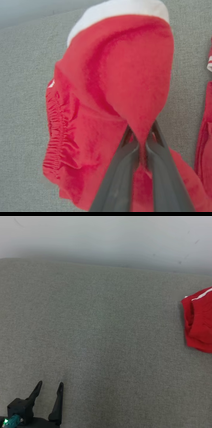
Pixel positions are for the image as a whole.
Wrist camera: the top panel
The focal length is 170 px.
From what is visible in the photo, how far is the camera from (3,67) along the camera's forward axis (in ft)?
0.96

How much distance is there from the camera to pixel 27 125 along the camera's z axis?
0.796 ft

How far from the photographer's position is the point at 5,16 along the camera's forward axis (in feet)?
1.62

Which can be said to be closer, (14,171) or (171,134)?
(171,134)

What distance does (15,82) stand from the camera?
27.1cm

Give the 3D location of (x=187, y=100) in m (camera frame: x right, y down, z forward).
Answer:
(0.087, -0.005, 0.166)

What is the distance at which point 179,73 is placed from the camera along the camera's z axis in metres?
0.18

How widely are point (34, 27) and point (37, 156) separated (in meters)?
0.20

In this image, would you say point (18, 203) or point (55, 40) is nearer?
point (18, 203)

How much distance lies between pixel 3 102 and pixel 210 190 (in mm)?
283

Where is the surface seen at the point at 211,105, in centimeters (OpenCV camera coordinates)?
(10.6, -0.1, 15.0)

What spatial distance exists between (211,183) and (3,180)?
251 millimetres

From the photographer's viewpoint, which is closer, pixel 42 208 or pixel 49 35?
pixel 42 208

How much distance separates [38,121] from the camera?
237 millimetres

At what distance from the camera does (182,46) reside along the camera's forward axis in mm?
183

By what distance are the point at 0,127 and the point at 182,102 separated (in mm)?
242

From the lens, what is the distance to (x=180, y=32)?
0.617 feet

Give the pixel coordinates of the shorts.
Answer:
(125, 81)
